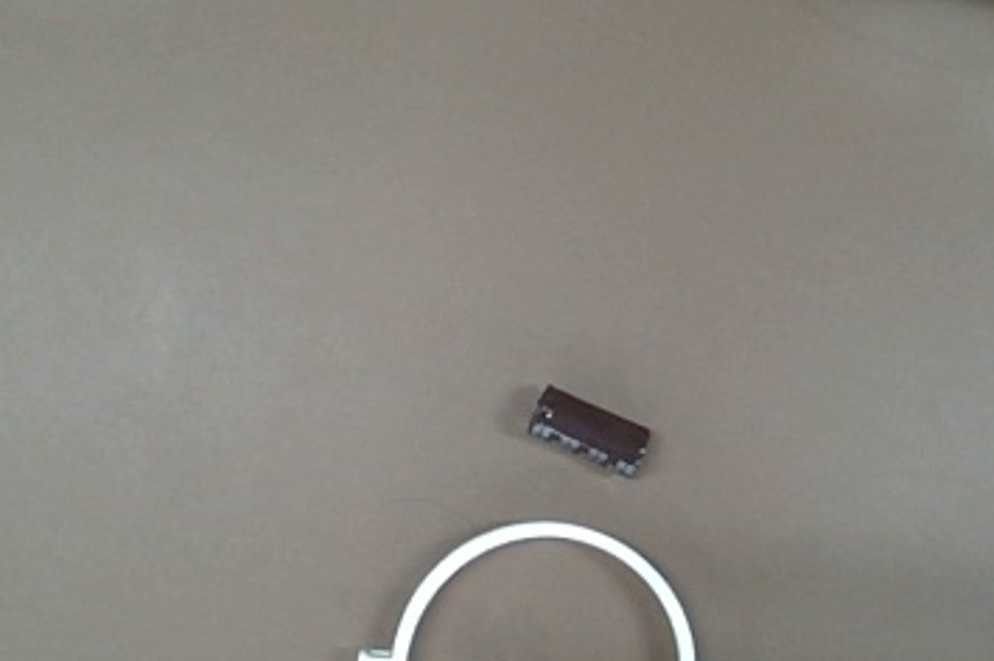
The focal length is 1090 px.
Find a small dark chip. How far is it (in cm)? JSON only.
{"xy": [564, 421], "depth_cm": 58.4}
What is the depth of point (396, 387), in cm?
60.5
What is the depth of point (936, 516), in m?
0.607
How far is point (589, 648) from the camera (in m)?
0.600
